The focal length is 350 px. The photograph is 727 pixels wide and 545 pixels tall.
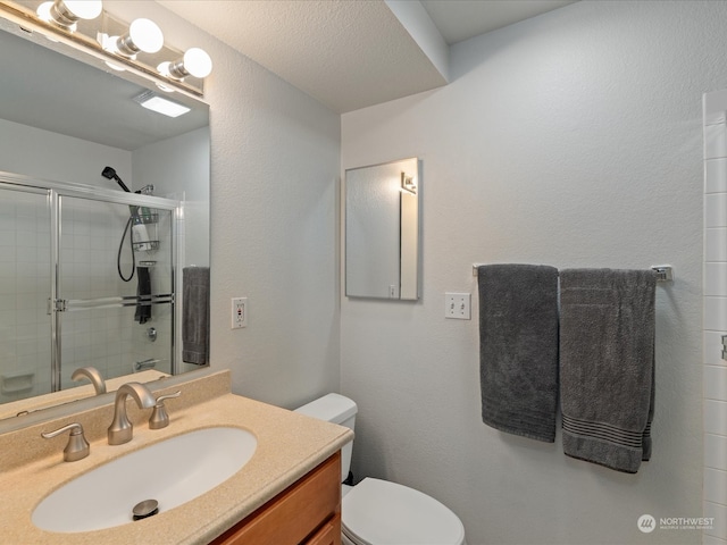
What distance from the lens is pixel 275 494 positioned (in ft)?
2.48

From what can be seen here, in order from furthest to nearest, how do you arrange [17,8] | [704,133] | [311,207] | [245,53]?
[311,207], [245,53], [704,133], [17,8]

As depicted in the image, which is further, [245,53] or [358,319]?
[358,319]

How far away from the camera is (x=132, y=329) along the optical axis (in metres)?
1.08

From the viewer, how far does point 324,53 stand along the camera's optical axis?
4.49ft

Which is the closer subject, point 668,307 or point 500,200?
point 668,307

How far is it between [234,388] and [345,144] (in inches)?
51.8

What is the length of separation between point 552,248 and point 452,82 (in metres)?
0.85

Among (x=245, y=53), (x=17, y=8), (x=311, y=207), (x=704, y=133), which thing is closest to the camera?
(x=17, y=8)

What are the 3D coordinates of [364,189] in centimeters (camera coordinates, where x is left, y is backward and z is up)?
(0, -179, 43)

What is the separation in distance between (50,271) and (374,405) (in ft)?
4.66

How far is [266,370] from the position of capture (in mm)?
1479

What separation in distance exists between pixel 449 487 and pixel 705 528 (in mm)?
861

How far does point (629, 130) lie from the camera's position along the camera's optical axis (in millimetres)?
1229

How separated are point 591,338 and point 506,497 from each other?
30.6 inches

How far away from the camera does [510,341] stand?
4.42 feet

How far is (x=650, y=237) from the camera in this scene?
3.94 feet

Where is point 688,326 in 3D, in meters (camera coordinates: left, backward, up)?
(-1.07, -1.15, -0.18)

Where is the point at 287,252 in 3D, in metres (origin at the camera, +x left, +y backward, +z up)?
(0.34, -1.58, 0.09)

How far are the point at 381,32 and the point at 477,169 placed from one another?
0.65 m

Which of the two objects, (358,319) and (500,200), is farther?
(358,319)

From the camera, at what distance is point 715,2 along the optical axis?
1107mm

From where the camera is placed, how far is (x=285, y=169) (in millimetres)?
1559
